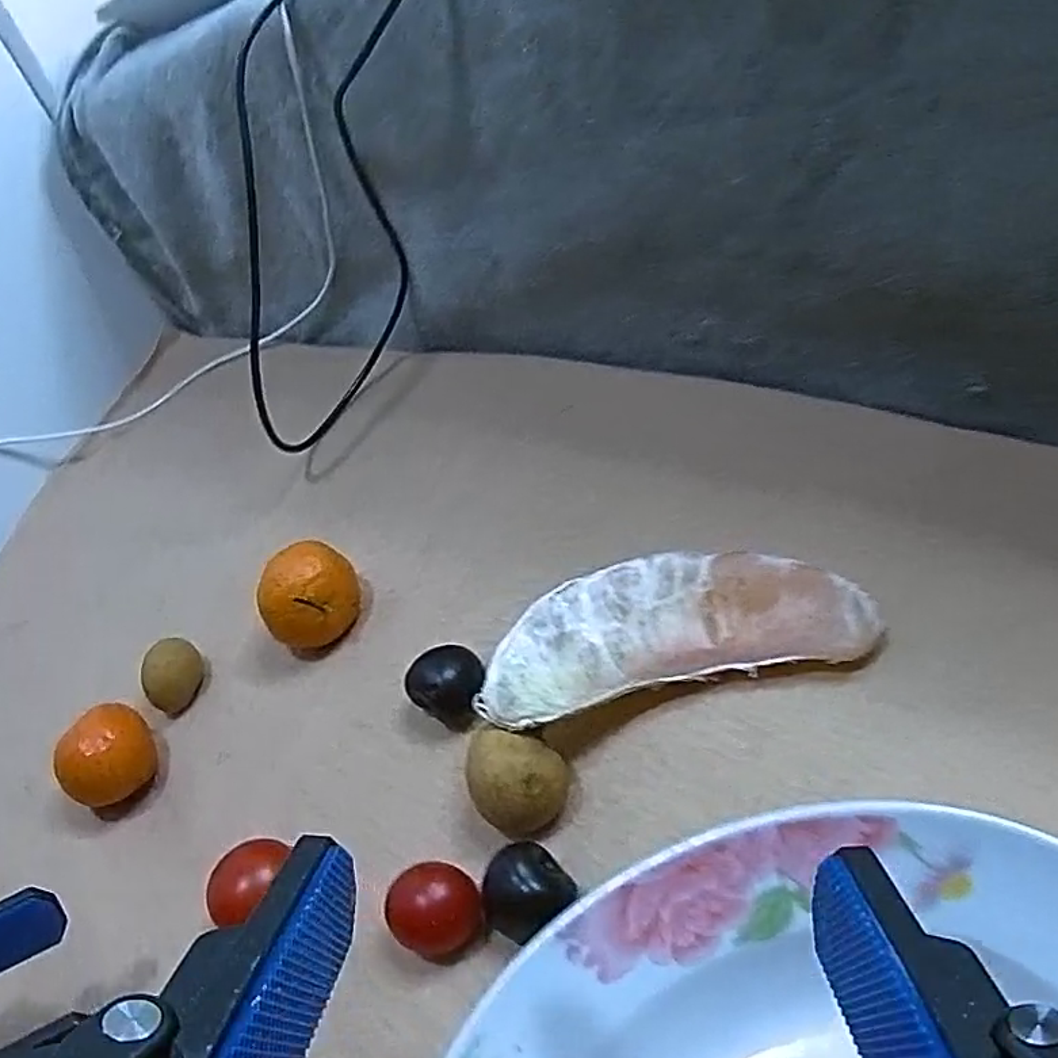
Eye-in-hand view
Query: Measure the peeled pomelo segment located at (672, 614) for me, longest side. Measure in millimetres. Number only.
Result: 101
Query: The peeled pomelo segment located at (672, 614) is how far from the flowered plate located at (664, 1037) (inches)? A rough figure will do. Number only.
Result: 4
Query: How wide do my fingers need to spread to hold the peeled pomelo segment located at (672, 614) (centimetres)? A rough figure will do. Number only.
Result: 4
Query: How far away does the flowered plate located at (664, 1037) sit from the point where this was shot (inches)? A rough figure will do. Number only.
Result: 7
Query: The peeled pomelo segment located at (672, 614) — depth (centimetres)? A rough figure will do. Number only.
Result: 23
